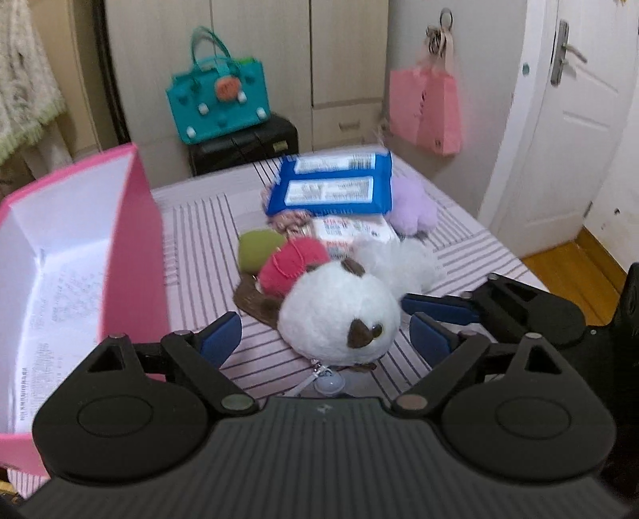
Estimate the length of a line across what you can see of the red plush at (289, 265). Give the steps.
Actual size ≈ 6.7 cm
Endpoints: (261, 289), (320, 241)
Apparent size = √((320 - 261)² + (289 - 241)²) = 76 px
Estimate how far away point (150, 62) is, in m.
0.712
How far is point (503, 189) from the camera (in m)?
0.837
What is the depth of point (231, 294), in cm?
25.9
